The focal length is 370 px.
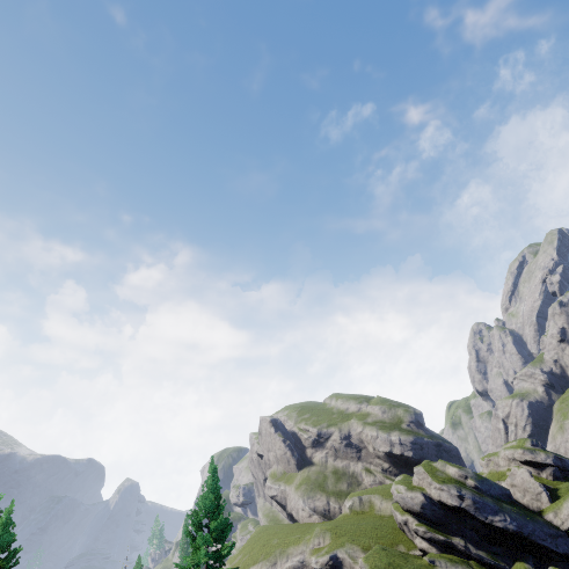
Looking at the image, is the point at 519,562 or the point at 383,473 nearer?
the point at 519,562

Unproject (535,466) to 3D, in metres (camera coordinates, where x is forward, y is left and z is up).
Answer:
(53.03, -35.02, -25.57)

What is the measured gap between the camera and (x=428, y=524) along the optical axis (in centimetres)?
4675

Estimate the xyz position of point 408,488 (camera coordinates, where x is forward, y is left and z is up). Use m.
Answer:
(48.60, -15.91, -26.45)

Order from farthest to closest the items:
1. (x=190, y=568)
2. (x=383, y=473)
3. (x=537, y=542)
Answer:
(x=383, y=473) → (x=537, y=542) → (x=190, y=568)

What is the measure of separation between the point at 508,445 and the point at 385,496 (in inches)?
825

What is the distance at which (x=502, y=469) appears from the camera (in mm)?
56466

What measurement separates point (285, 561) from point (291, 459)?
25474mm

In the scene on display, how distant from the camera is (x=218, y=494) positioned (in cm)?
2886

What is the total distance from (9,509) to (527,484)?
5756 centimetres

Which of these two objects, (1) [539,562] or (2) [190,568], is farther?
(1) [539,562]

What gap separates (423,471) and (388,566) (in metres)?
12.1

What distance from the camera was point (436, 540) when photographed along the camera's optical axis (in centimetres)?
4514

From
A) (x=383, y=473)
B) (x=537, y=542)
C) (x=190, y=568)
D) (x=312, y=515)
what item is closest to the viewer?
(x=190, y=568)

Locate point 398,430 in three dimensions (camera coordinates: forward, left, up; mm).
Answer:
(72404, -21759, -28356)

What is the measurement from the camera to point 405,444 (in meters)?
69.1

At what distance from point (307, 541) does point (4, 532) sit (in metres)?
39.2

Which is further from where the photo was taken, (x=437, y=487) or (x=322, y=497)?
(x=322, y=497)

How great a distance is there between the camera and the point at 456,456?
234 feet

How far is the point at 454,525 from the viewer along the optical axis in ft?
149

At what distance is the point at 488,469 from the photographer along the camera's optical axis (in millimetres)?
58712

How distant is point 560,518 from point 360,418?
3859cm

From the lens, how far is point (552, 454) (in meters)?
53.0
